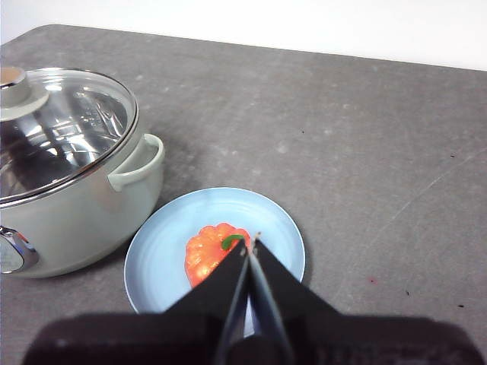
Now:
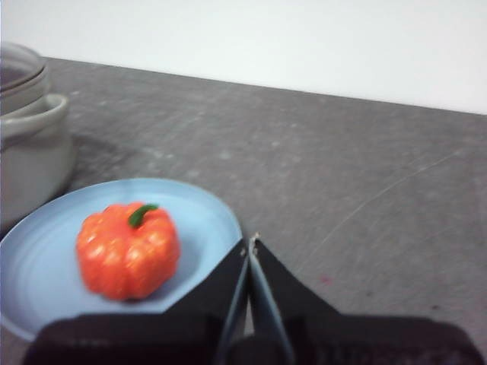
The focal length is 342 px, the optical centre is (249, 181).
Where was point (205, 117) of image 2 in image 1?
[260, 101]
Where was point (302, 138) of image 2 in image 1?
[353, 123]
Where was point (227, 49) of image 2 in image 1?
[276, 15]
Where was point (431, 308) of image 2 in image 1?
[458, 307]
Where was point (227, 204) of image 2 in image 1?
[288, 205]
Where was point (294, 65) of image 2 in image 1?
[346, 30]
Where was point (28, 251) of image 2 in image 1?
[145, 256]
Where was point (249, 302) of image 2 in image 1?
on the gripper
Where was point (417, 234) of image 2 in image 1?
[455, 234]
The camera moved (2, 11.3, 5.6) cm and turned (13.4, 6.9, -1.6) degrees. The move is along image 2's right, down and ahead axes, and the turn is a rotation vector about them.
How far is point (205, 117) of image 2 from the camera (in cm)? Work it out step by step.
Same point in image 1: (260, 101)
Lens distortion: small
Corrected for the turn = (260, 101) rotated by (-13.4, -6.9, 1.6) degrees = (220, 182)
Disparity in y = 182 - 117 = 65 px
Pixels from centre = 182 - 181 = 1 px
Depth = (focal length × move down - pixels from centre × move ahead) / disparity = (342 × 11.3 - 1 × 5.6) / 65 = (3864.6 - 5.6) / 65 = 3859 / 65 = 59.4 cm
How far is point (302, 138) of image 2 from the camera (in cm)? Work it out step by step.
Same point in image 1: (353, 123)
Lens distortion: small
Corrected for the turn = (353, 123) rotated by (-13.4, -6.9, 1.6) degrees = (309, 206)
Disparity in y = 206 - 138 = 68 px
Pixels from centre = 206 - 181 = 25 px
Depth = (focal length × move down - pixels from centre × move ahead) / disparity = (342 × 11.3 - 25 × 5.6) / 68 = (3864.6 - 140) / 68 = 3724.6 / 68 = 54.8 cm
